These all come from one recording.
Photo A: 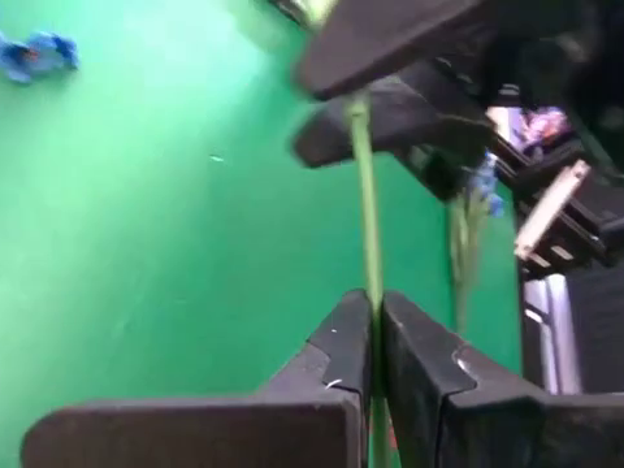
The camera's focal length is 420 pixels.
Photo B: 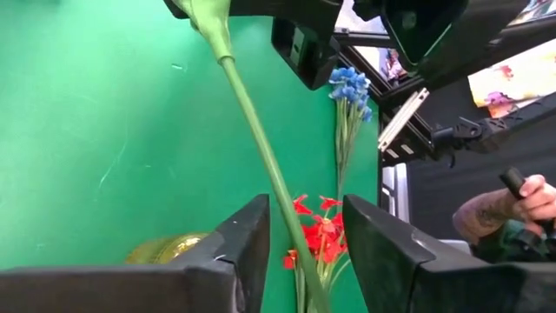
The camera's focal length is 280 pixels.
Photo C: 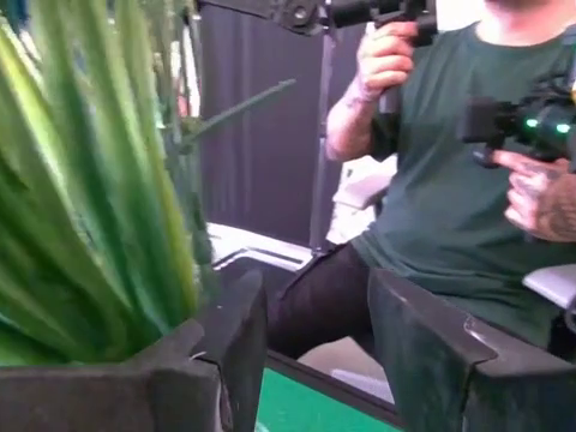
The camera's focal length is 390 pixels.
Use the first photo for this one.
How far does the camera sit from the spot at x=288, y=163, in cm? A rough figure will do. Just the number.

39

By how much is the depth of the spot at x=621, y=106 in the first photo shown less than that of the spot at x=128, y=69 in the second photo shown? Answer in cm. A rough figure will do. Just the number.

14

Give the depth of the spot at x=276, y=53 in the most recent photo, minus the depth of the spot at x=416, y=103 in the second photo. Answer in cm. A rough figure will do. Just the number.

152

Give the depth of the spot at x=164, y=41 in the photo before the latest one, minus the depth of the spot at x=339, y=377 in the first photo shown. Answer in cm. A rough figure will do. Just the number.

25

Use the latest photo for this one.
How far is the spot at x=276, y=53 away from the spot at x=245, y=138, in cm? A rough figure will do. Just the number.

53

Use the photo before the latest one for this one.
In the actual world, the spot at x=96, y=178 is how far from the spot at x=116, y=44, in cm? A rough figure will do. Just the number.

14

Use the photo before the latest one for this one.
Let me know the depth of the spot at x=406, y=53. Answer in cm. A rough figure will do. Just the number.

16

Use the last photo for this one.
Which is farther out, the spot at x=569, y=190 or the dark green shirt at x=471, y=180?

dark green shirt at x=471, y=180

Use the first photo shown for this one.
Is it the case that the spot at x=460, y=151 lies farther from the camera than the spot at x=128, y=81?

Nope

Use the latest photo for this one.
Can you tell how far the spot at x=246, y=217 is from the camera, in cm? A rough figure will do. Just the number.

258

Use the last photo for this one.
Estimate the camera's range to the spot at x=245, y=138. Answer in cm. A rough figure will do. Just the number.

238

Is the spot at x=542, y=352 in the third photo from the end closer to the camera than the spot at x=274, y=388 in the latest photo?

Nope

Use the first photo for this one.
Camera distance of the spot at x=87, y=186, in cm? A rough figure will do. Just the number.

28

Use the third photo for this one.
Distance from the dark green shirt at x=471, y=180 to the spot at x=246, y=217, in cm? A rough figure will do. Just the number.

200

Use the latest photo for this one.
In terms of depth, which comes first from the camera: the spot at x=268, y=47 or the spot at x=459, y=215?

spot at x=459, y=215

